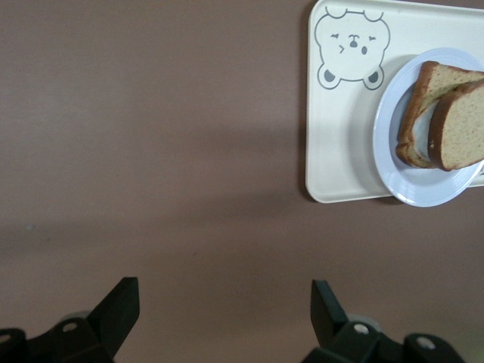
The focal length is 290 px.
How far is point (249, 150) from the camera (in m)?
0.381
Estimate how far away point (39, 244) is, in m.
0.333
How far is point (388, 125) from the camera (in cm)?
39.6
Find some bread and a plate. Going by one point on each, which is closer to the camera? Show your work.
Bread: pixel (456, 130), depth ≈ 37.4 cm
Plate: pixel (417, 187), depth ≈ 43.9 cm
Depths: 37.4 < 43.9
Answer: bread
